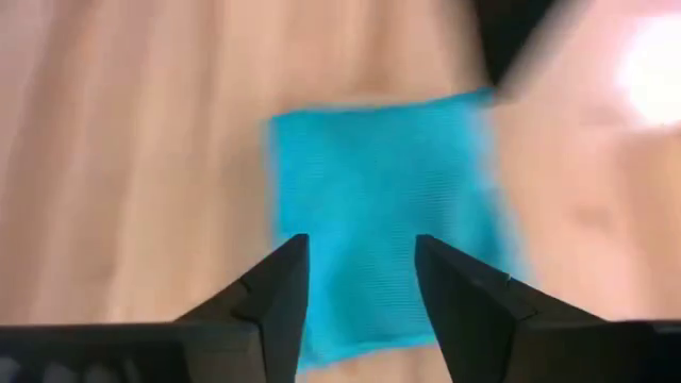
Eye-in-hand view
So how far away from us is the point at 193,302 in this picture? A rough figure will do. ~0.21m
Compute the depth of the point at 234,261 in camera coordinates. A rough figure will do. ~0.21m
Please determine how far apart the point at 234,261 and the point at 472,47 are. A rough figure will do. ~0.17m
